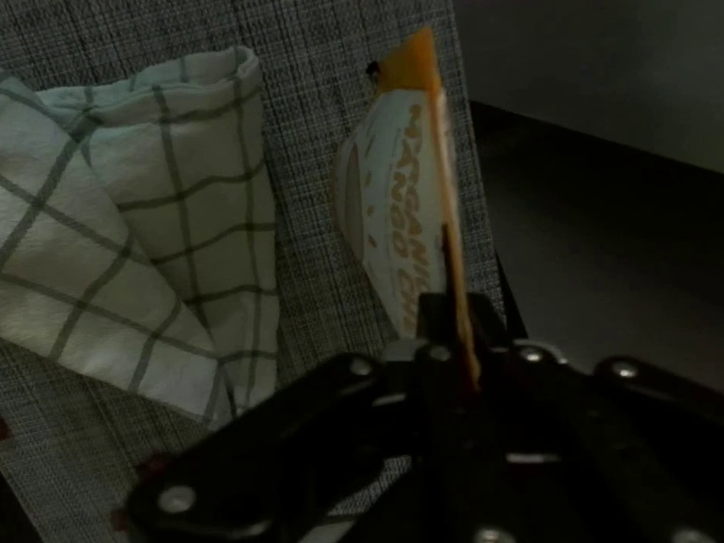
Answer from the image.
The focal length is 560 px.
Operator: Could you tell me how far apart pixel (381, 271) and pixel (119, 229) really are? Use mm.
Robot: 125
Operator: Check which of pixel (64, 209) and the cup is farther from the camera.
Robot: no cup in view
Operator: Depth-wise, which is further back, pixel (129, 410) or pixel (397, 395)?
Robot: pixel (129, 410)
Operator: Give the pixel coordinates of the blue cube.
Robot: not in view
